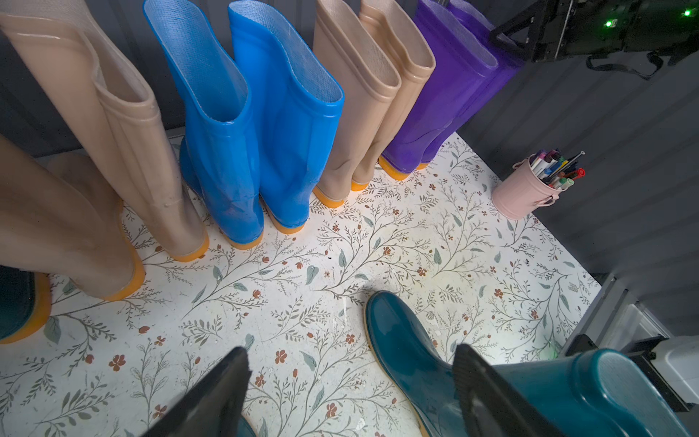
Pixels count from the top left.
- Is the surface at (403, 303) less than 20cm away from where the picture was taken? Write 1 for yes and 0 for no.
- 0
- Has the surface at (407, 34) got more than 10cm of space between it and the camera? Write 1 for yes and 0 for no.
- 1
- distance from the surface at (248, 186) to the surface at (242, 83)? Answer in a sentence.
- Between the surface at (248, 186) and the surface at (242, 83), the distance is 9.7cm.
- Need to know the nearer one: the surface at (248, 186) or the surface at (242, 83). Answer in a sentence.
- In the depth comparison of the surface at (248, 186) and the surface at (242, 83), the closer one is the surface at (242, 83).
- Need the farther of the surface at (234, 190) and the surface at (589, 307) from the camera. Answer in a sentence.
- In terms of distance to the camera, between the surface at (234, 190) and the surface at (589, 307) the larger belongs to the surface at (589, 307).
- i need the depth for the surface at (256, 394)
Answer in a sentence.
- The distance between the lens and the surface at (256, 394) is 32.0cm.
